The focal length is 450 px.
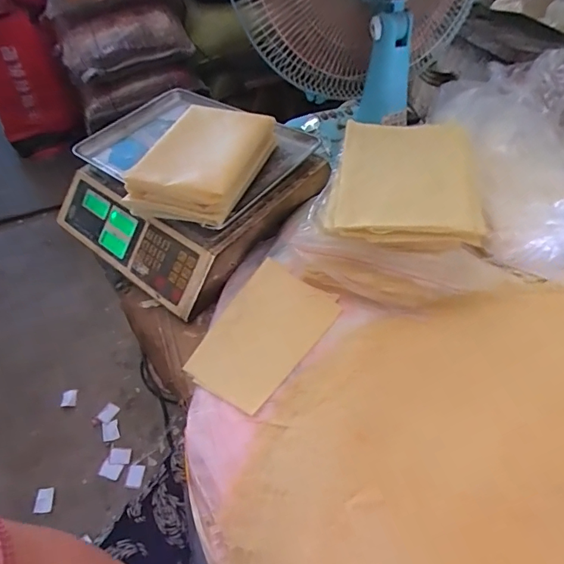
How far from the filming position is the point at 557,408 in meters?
0.400

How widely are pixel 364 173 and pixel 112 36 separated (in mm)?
1231

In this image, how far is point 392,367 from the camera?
441 millimetres

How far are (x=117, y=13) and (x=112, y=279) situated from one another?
1062 mm

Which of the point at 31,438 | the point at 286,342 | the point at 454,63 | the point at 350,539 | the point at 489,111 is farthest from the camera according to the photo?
the point at 31,438

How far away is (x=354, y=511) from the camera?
0.375 metres

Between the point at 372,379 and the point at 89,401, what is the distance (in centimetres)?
82.7

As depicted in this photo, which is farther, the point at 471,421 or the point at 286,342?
the point at 286,342

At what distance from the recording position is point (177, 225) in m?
0.624

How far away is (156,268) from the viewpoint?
2.045 ft

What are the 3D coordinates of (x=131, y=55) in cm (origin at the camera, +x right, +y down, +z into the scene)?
(-48.4, -73.2, 141.8)

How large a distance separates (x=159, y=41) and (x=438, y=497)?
4.836ft

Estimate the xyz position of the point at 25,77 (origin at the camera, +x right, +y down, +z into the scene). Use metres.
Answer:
(-0.881, -0.703, 1.507)

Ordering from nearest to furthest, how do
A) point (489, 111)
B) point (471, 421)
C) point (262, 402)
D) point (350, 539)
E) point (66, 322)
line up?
point (350, 539) → point (471, 421) → point (262, 402) → point (489, 111) → point (66, 322)

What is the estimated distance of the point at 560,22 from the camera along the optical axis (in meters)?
1.045

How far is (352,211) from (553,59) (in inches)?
16.98

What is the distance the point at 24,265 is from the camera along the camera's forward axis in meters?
1.333

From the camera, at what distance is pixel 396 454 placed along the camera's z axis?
395 millimetres

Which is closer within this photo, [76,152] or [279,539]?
[279,539]

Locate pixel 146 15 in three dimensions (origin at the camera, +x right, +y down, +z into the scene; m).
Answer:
(-0.428, -0.844, 1.392)

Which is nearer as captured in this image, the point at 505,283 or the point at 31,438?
the point at 505,283

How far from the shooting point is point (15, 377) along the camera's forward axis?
107.2 cm

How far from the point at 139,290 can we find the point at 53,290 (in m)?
0.729
